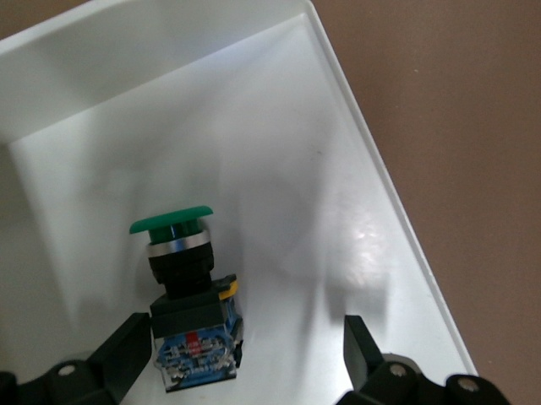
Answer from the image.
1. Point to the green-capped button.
(x=173, y=254)
